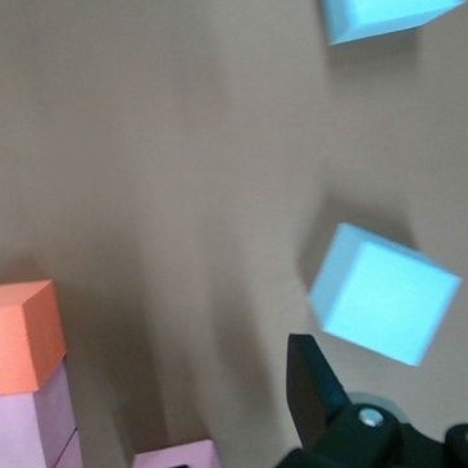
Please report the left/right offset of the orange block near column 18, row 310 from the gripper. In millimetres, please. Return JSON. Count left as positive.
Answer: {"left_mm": 91}
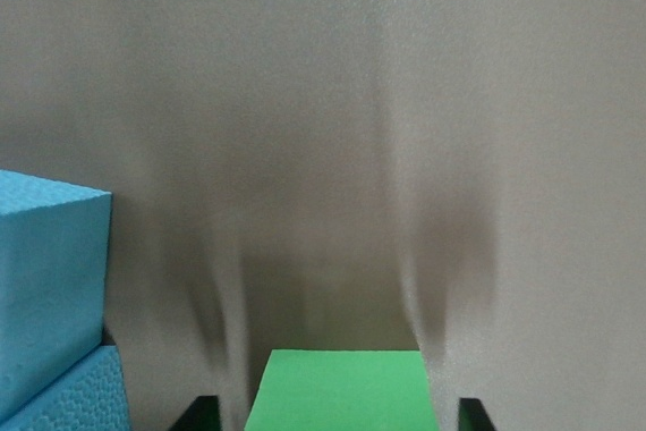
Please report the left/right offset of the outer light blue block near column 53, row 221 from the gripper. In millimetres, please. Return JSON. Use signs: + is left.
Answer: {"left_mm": 83}
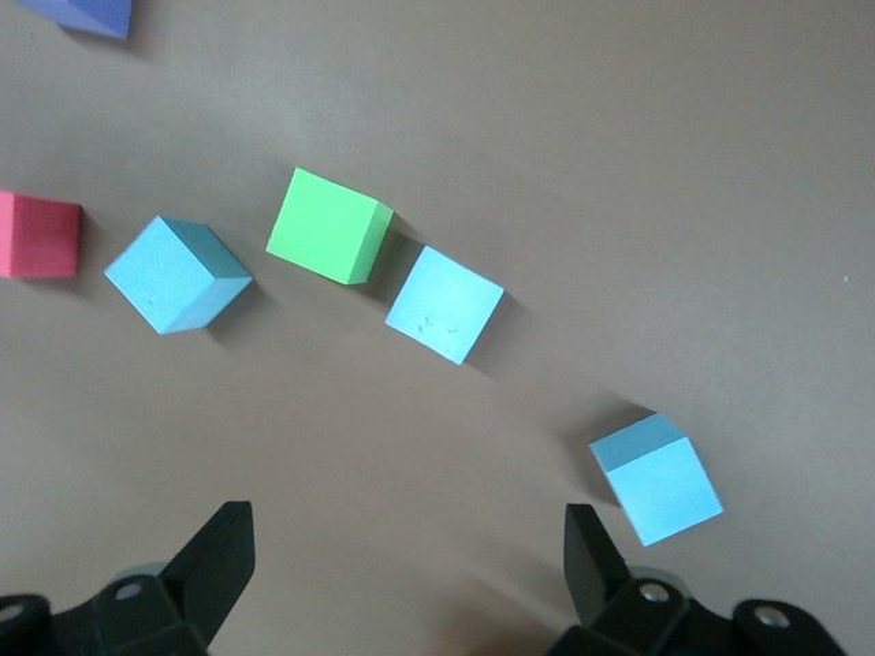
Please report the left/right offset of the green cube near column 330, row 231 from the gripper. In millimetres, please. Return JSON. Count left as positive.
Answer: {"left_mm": 65}
